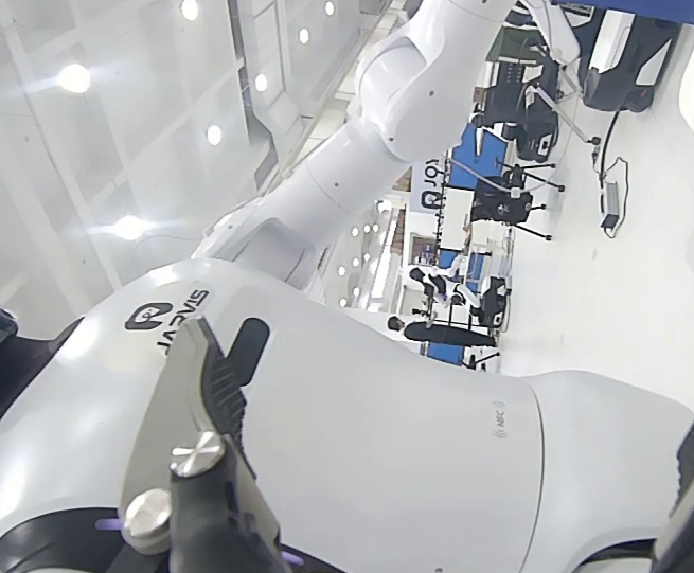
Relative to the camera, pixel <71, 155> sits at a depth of 398.5 cm.
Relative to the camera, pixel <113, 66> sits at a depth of 413.0 cm.
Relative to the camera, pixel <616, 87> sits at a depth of 189.4 cm.
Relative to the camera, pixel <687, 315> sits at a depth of 161.5 cm.
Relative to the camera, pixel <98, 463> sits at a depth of 37.7 cm.
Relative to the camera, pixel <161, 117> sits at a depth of 464.1 cm.
